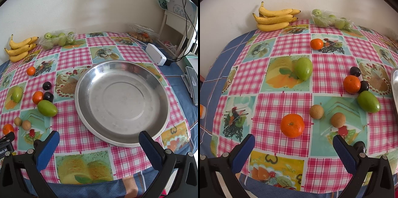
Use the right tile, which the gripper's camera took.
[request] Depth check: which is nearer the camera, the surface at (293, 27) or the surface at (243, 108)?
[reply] the surface at (243, 108)
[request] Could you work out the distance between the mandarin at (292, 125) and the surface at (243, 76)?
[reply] 220 mm
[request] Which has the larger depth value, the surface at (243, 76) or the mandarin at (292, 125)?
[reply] the surface at (243, 76)
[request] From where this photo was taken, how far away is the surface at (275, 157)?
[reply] 145 mm
